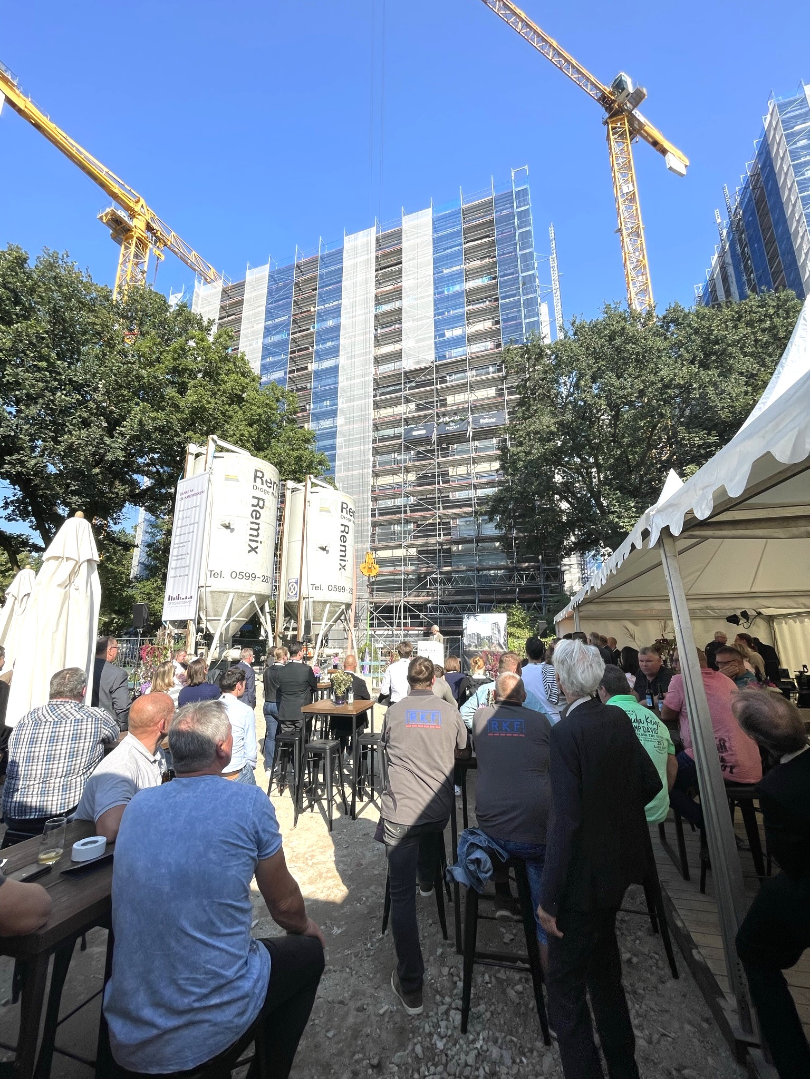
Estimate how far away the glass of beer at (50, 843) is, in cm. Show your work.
Opposite edges: (57, 817), (48, 863)
Physical size: about 20.5 cm
Size in pixels = sqrt((57 - 48)^2 + (863 - 817)^2) = 47 px
Focal length: about 460 px
Depth = focal length * physical size / size in pixels = 460 * 20.5 / 47 = 200.6 cm
